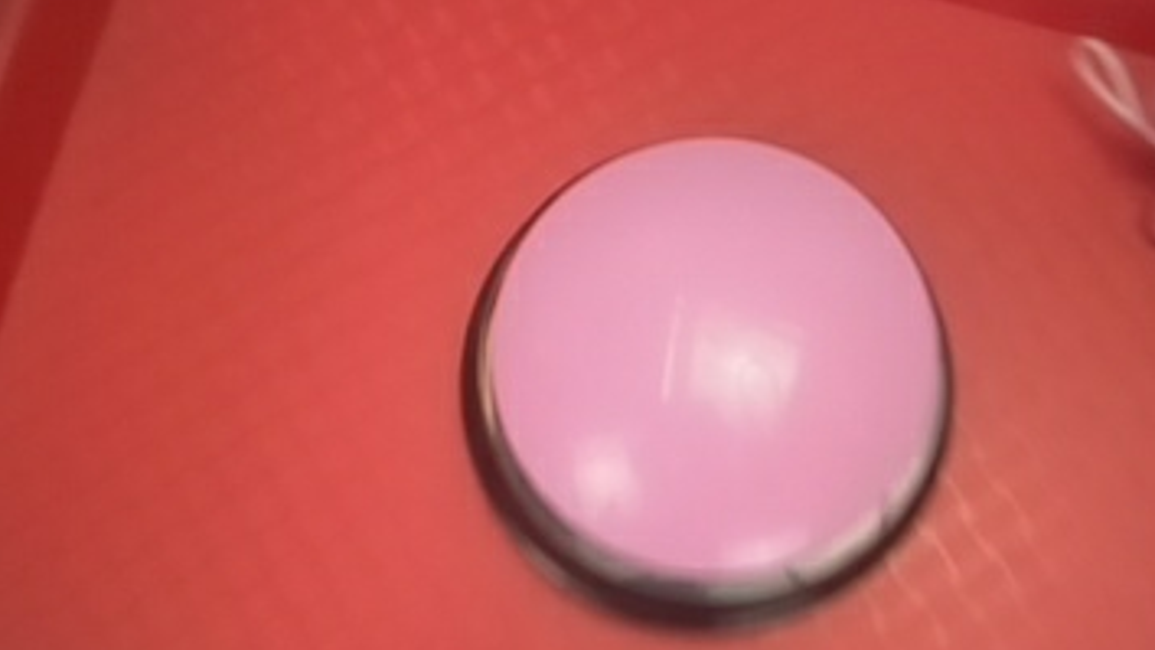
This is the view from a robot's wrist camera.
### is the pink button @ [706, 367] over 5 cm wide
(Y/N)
Y

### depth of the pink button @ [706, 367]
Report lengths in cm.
16.7 cm

